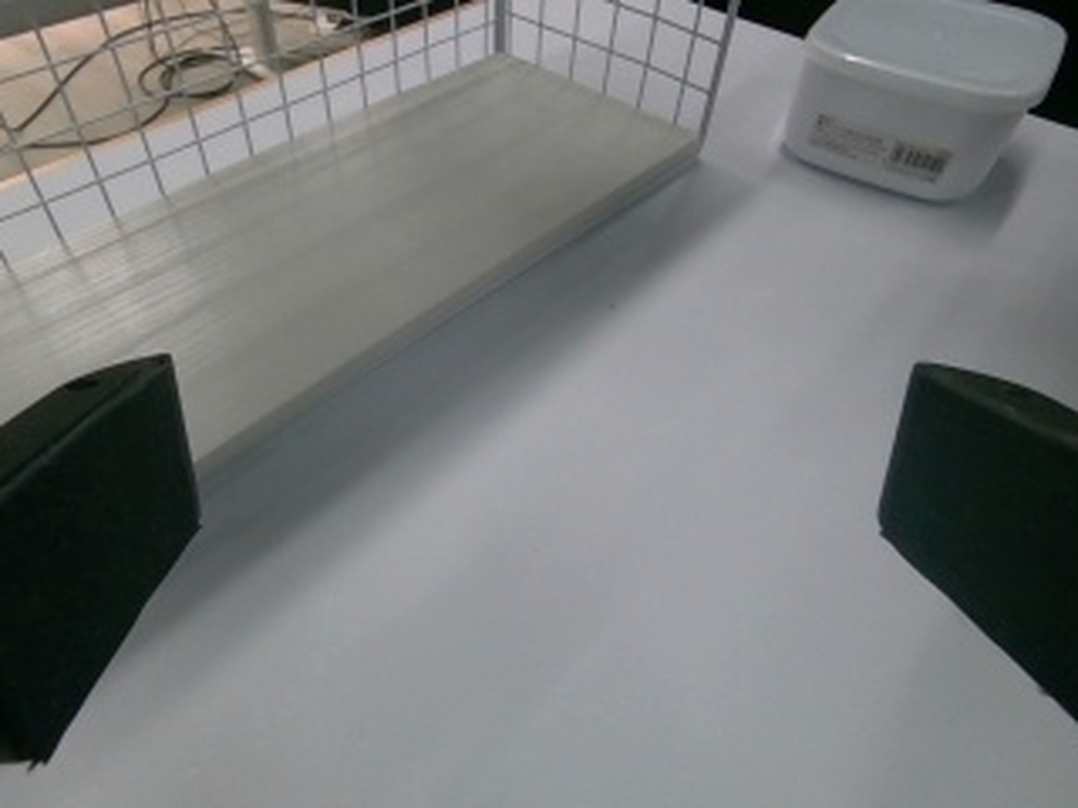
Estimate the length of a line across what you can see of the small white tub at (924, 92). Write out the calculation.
Real size ≈ 10.3 cm
Edge pixels: (803, 63), (1022, 117)
Size in the image = √((1022 - 803)² + (117 - 63)²) = 226 px
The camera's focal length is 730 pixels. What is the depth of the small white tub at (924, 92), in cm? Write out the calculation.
Depth = focal length × real size / size in the image = 730 × 10.3 / 226 = 33.3 cm
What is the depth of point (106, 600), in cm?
7.4
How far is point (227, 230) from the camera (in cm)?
33.1
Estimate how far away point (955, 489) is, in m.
0.082
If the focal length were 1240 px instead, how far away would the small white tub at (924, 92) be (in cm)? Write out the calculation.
Depth = focal length × real size / size in the image = 1240 × 10.3 / 226 = 56.5 cm
